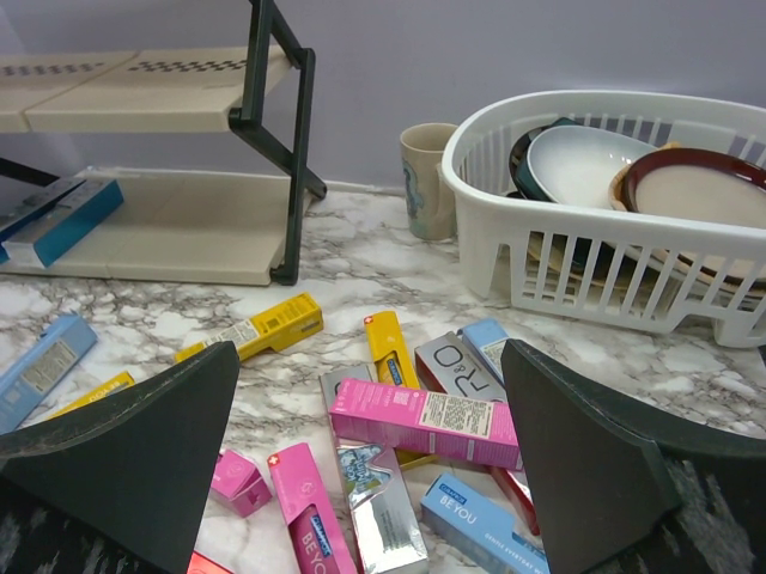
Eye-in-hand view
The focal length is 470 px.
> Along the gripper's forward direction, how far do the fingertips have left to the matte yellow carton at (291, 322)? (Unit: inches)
8.9 inches
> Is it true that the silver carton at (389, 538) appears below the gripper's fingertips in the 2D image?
yes
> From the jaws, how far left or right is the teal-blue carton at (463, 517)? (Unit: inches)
right 2.5 inches
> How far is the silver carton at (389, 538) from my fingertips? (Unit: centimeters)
24.5 centimeters
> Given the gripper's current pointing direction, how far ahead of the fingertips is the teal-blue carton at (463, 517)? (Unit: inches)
0.5 inches
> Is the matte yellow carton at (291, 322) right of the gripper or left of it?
left
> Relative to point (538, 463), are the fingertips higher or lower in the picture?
higher
